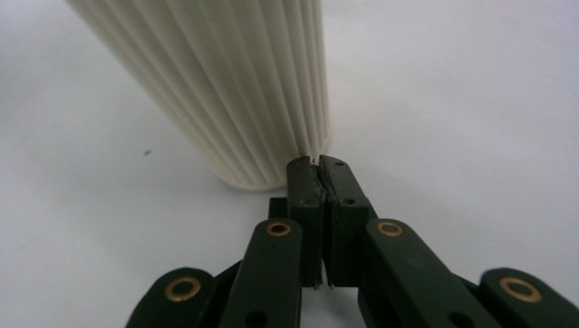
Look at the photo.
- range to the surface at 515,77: 123 mm
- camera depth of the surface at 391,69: 136 mm
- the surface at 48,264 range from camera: 119 mm
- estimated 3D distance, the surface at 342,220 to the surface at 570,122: 106 mm
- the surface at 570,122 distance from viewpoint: 111 mm
